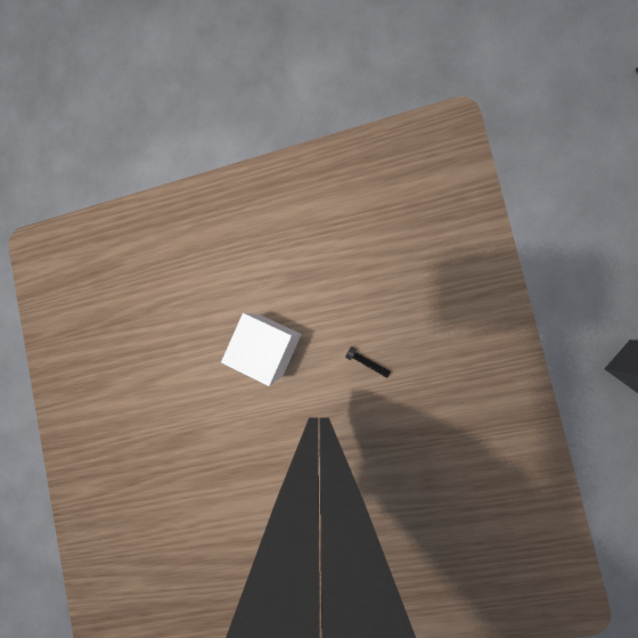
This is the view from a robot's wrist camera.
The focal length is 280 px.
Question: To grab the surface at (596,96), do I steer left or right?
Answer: right

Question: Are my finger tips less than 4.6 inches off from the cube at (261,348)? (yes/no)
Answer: Yes.

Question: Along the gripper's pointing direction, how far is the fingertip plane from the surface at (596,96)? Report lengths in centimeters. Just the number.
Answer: 11.7

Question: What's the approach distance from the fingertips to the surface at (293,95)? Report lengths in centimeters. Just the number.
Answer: 14.9

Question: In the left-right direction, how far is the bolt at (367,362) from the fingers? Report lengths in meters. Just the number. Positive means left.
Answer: -0.034

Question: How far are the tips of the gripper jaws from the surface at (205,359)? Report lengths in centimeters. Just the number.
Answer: 11.5

